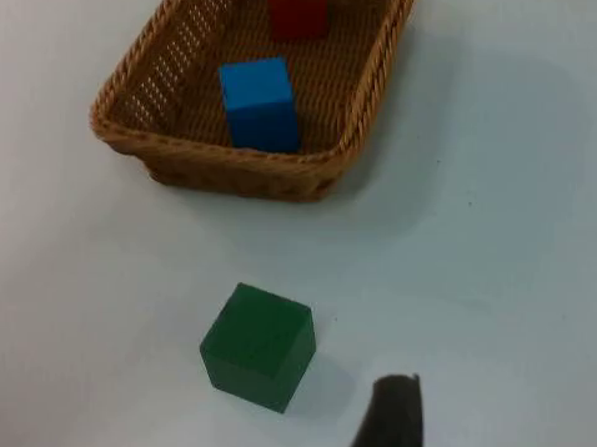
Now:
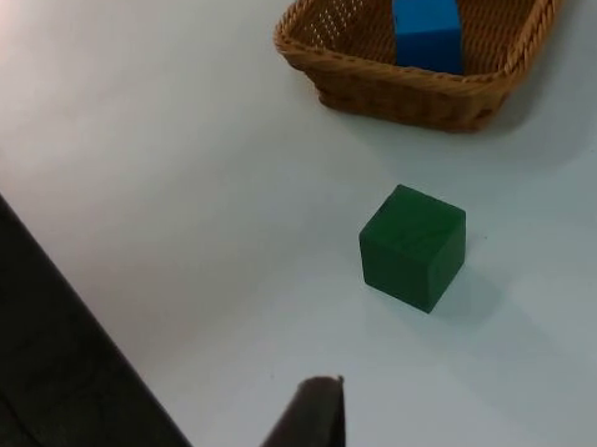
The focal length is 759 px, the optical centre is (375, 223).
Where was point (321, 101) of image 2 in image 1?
[152, 178]
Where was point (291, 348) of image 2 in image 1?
out of view
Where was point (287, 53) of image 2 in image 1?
[107, 138]
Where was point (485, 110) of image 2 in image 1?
[326, 180]
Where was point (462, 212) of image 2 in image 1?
[307, 309]
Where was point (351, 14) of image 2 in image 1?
[178, 77]
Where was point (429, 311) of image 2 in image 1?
[282, 411]
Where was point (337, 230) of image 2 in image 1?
[180, 327]
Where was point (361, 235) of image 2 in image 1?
[202, 346]
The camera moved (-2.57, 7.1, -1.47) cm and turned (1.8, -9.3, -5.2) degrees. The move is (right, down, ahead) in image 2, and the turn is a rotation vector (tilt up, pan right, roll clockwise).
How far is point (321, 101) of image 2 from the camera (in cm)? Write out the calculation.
Match in image 1: (152, 178)
Lens distortion: small
Without the rotation = (152, 178) rotated by (-1.8, 9.3, 5.2) degrees = (285, 189)
Disparity in y = 189 - 101 = 88 px
Pixels from centre = 189 - 223 = -34 px
Depth = (focal length * move down - pixels from centre * move ahead) / disparity = (759 * 7.1 - (-34) * (-1.47)) / 88 = (5388.9 - 49.98) / 88 = 5338.92 / 88 = 60.7 cm
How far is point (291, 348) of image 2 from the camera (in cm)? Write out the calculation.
Match in image 1: out of view, so can't triangulate
Depth by eye ~ 46.5 cm
